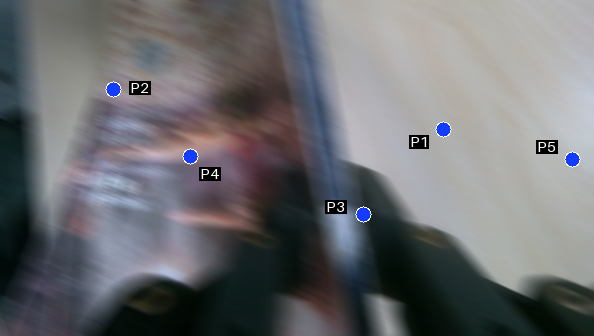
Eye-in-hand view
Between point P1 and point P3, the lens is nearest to point P3.
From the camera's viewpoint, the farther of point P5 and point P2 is point P2.
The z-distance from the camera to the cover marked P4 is 0.168 m.
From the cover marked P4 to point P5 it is 0.203 m.
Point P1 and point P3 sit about 0.111 m from each other.
